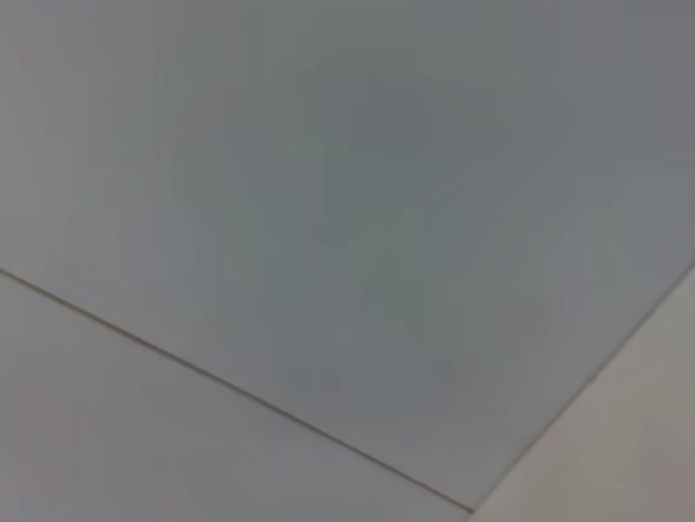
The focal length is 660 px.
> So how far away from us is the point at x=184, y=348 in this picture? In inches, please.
approx. 19.4 inches
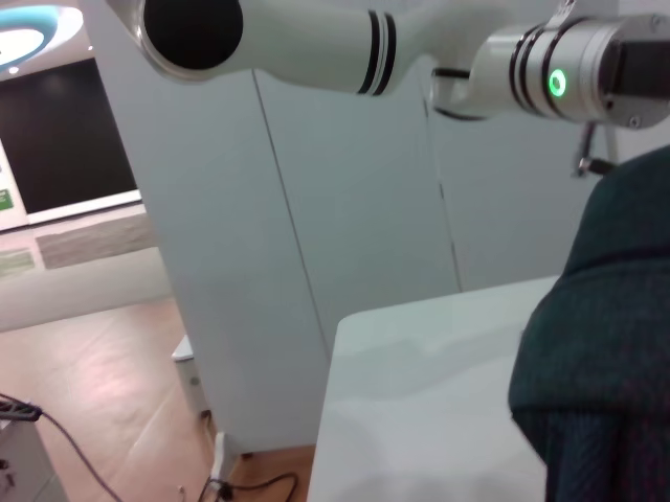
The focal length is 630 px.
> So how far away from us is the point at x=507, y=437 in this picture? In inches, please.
approx. 18.3 inches
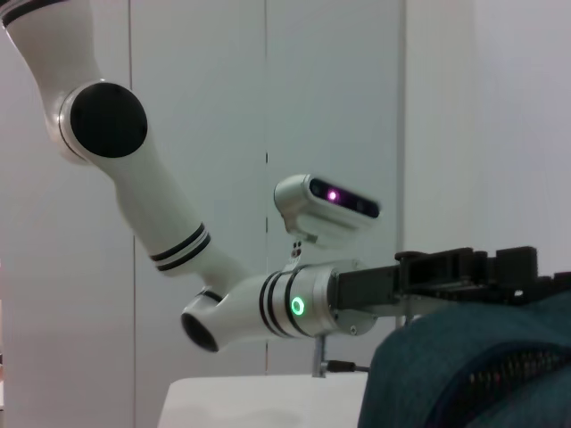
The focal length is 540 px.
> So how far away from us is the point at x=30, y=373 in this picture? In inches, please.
approx. 59.6 inches
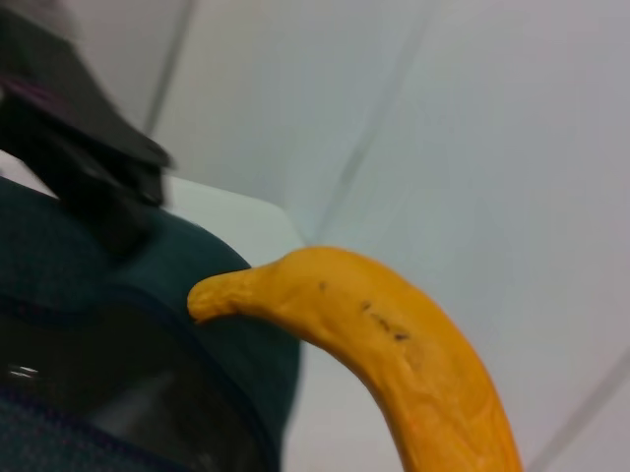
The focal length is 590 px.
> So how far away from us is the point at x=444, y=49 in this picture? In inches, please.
approx. 24.3 inches
